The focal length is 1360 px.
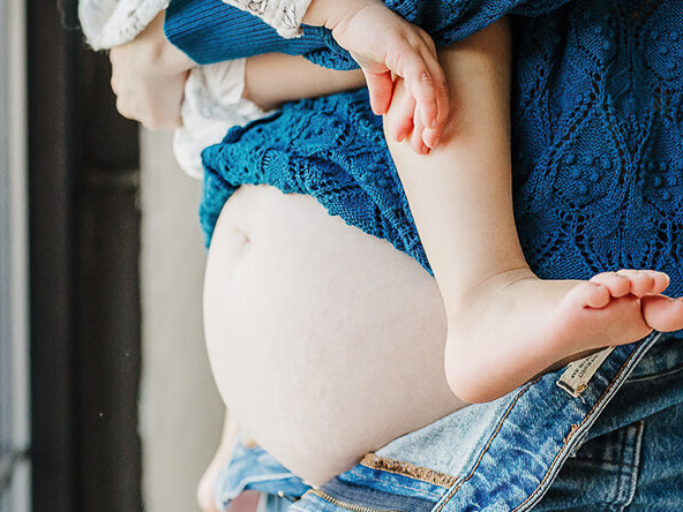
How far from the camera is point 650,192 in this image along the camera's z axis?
702 millimetres

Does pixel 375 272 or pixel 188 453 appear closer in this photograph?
pixel 375 272

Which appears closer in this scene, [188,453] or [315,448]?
[315,448]

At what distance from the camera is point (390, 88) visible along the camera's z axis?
0.70 m

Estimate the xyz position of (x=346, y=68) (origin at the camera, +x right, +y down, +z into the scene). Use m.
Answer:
(0.00, -0.10, 0.74)

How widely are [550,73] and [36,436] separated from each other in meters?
0.93

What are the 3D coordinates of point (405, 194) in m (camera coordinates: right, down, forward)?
(0.03, -0.03, 0.73)

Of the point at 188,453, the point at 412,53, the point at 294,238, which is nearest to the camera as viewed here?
the point at 412,53

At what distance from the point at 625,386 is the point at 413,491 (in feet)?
0.44

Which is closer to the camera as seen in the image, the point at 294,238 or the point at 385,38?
the point at 385,38

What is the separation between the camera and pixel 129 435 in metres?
1.54

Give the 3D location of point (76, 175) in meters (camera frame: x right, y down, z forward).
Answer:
(-0.28, -0.08, 1.46)

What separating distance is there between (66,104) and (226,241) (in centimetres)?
60

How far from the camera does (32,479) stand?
1499mm

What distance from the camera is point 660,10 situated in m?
0.70

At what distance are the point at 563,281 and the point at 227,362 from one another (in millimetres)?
285

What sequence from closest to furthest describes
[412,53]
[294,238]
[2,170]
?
[412,53]
[294,238]
[2,170]

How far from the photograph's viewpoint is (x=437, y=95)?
68cm

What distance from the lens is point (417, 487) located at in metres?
0.77

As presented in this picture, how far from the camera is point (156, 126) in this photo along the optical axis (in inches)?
37.4

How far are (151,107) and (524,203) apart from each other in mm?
304

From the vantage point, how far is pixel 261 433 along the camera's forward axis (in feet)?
2.78

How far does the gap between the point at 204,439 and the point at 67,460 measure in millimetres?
911
